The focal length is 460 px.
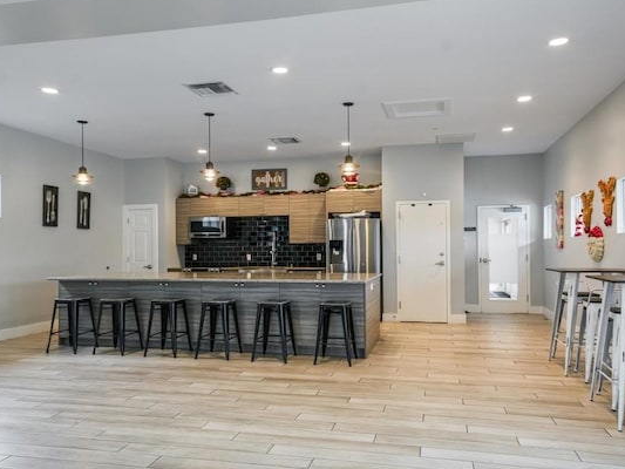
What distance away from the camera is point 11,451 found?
9.25ft

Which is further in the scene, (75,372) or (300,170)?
(300,170)

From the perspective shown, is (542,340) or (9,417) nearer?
(9,417)

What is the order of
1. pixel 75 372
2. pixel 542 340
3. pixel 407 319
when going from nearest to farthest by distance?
pixel 75 372, pixel 542 340, pixel 407 319

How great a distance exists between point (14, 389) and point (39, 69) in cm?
282

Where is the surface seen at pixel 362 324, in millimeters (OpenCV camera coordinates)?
(549, 971, 4984)

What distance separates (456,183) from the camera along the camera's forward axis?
23.7 ft

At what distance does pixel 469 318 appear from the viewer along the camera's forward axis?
7588 mm

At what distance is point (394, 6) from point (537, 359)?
3799 millimetres

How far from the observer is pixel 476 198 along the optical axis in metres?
8.26

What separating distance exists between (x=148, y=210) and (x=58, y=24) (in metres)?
6.07

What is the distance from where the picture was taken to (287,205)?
8.10 metres

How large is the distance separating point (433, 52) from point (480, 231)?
16.6 ft

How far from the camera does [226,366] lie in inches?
187

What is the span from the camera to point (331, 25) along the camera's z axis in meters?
3.40

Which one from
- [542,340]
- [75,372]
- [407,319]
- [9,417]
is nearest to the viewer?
[9,417]

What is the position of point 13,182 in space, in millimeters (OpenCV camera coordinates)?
(-3983, -693, 6396)

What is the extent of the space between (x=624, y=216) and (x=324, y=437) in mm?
3795

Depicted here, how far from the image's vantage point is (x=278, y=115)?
18.8 feet

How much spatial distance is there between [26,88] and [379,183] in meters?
5.14

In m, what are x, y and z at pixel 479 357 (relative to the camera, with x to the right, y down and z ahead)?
(1.82, 1.34, 4.96)

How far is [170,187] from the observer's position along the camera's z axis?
8489mm

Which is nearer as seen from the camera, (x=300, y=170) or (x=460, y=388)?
(x=460, y=388)
